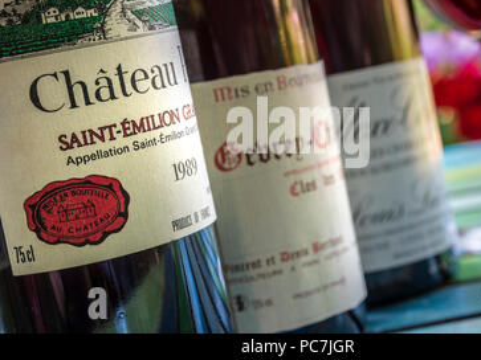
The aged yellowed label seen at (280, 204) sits fifty-six centimetres from the camera.
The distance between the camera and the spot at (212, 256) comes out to fifty-three centimetres.
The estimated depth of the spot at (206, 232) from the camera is fifty-two centimetres.
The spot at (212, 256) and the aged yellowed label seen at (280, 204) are four centimetres apart.
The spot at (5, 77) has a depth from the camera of fifty centimetres.
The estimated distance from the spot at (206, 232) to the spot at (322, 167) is six centimetres.
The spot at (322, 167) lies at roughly fifty-seven centimetres from the camera.
